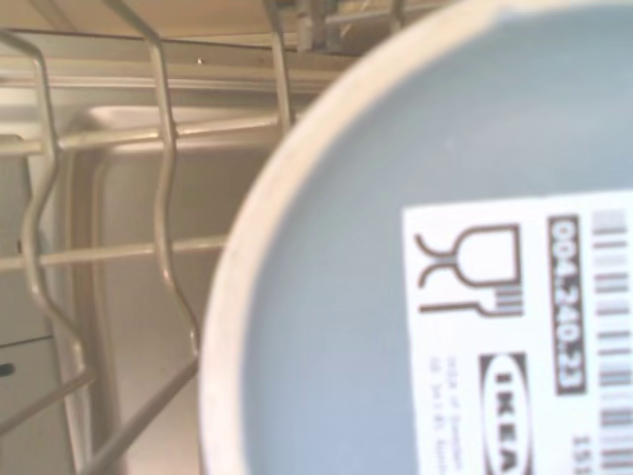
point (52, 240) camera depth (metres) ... 0.340
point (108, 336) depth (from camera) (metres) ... 0.364
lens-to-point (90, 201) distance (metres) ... 0.358
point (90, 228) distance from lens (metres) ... 0.359
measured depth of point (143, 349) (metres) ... 0.370
